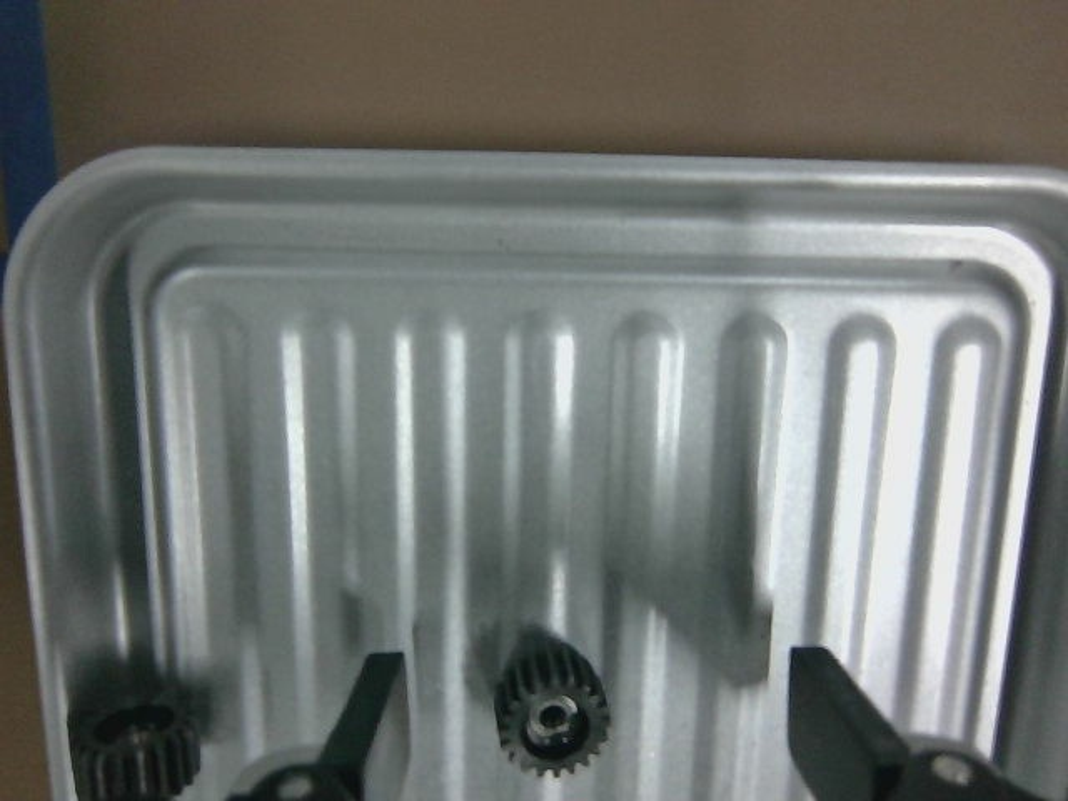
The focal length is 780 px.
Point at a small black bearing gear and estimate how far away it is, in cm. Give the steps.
Position in the image: (551, 705)
Edge pixels: (519, 654), (577, 763)
Span in pixels = √((577 - 519)² + (763 - 654)²) = 123 px
Real span ≈ 2.2 cm
Distance from the camera = focal length · real span / span in pixels = 780 · 2.2 / 123 = 14.0 cm
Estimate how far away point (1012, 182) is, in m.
0.131
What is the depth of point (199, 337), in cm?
14.2
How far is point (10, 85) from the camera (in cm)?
13.5
